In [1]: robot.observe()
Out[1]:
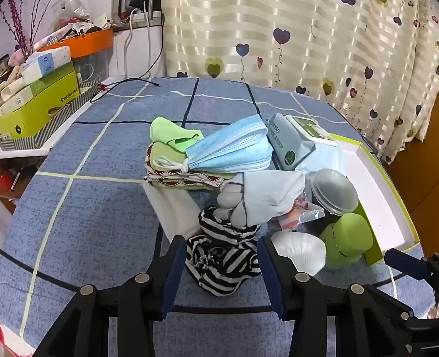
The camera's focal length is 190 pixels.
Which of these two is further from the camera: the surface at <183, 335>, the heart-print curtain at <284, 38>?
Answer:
The heart-print curtain at <284, 38>
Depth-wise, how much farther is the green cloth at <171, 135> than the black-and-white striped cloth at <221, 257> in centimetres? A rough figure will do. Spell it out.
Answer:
Five centimetres
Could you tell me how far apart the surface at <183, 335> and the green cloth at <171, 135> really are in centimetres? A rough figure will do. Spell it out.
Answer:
Twenty-two centimetres
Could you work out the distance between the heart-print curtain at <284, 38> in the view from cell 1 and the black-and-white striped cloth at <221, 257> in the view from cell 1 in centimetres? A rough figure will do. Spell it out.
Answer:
Seventy-four centimetres
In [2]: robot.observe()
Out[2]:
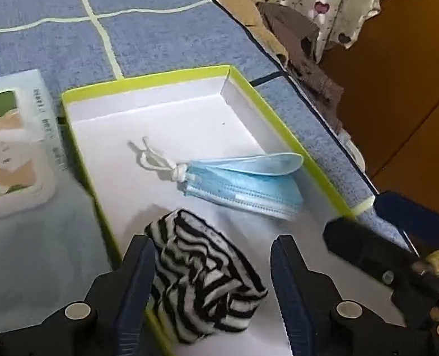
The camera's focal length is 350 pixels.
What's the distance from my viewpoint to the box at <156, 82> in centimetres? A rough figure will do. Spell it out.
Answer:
Twenty-six centimetres
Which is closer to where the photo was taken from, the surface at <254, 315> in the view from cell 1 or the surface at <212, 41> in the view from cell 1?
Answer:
The surface at <254, 315> in the view from cell 1
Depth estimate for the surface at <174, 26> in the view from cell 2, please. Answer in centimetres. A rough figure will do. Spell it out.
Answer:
Thirty-seven centimetres
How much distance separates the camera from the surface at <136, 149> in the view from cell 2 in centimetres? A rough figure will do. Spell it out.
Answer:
Twenty-five centimetres
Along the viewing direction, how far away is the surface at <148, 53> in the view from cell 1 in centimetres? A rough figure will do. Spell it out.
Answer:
Sixty centimetres
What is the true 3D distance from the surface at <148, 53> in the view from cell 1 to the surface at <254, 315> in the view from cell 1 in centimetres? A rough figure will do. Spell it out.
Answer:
Eighty-two centimetres
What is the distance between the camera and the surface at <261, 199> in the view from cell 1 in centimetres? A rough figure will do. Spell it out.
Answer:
Seventeen centimetres
